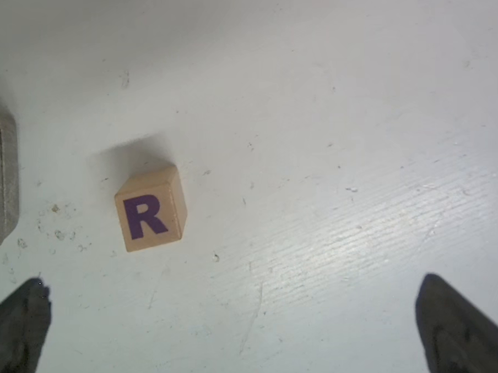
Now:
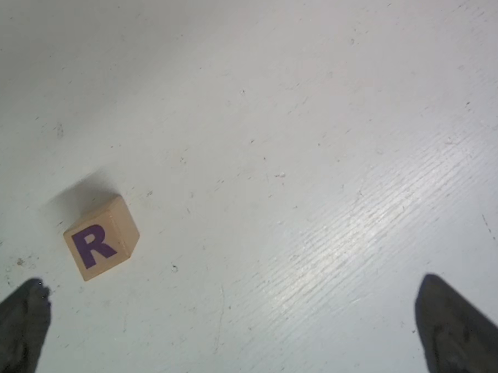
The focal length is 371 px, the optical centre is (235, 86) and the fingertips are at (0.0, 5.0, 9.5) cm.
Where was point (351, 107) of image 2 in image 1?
[447, 135]
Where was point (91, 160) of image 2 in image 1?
[151, 120]
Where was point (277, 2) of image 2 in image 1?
out of view
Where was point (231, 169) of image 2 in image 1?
[300, 169]
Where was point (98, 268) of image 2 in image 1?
[144, 241]
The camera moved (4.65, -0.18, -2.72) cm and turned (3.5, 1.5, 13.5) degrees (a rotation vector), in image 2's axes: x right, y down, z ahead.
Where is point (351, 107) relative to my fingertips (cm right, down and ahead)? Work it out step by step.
In image 1: (447, 135)
Lens distortion: small
Corrected for the turn = (447, 135) rotated by (-3.5, -1.5, -13.5) degrees = (444, 108)
Parallax in x = 444 − 351 = 93 px
Pixels from centre = 444 − 235 = 209 px
Depth = (focal length × move right − pixels from centre × move ahead) ÷ parallax = (371 × 4.65 − 209 × (-2.72)) ÷ 93 = (1725.15 − (-568.48)) ÷ 93 = 2293.63 ÷ 93 = 24.7 cm
Right of the camera = (x − centre x) × depth ÷ focal length = (351 − 235) × 24.7 ÷ 371 = 7.7 cm
Down from the camera = (y − centre y) × depth ÷ focal length = (107 − 86) × 24.7 ÷ 371 = 1.4 cm
From the fingertips = (right, down, depth) − fingertips = (7.7, 1.4, 24.7) − (0.0, 5.0, 9.5) = (7.7, -3.6, 15.2) cm
Would closing now pinch that exact spot? no
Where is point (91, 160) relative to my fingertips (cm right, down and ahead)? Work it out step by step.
In image 1: (151, 120)
Lens distortion: small
Corrected for the turn = (151, 120) rotated by (-3.5, -1.5, -13.5) degrees = (153, 163)
Parallax in x = 153 − 91 = 62 px
Pixels from centre = 153 − 235 = -82 px
Depth = (focal length × move right − pixels from centre × move ahead) ÷ parallax = (371 × 4.65 − (-82) × (-2.72)) ÷ 62 = (1725.15 − 223.04) ÷ 62 = 1502.11 ÷ 62 = 24.2 cm
Right of the camera ≈ -9.4 cm
Down from the camera ≈ 4.6 cm
From the fingertips = (right, down, depth) − fingertips = (-9.4, 4.6, 24.2) − (0.0, 5.0, 9.5) = (-9.4, -0.4, 14.7) cm
Would closing now pinch that exact spot? no
